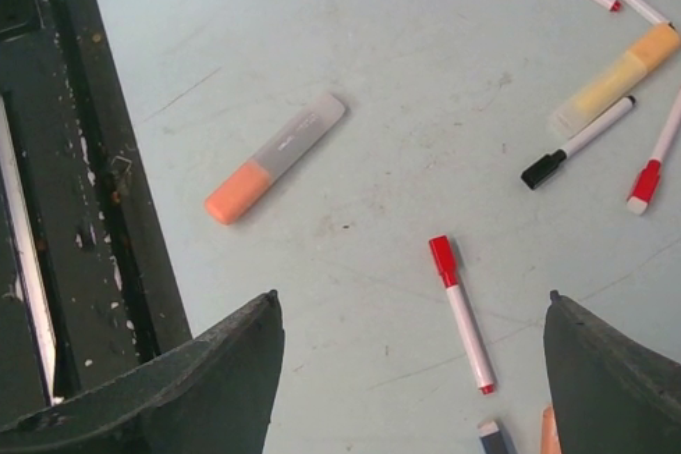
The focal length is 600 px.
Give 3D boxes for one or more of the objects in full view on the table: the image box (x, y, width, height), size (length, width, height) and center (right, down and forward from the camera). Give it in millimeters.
- orange highlighter: [205, 93, 142, 133]; [118, 24, 17]; [-42, -47, 425] mm

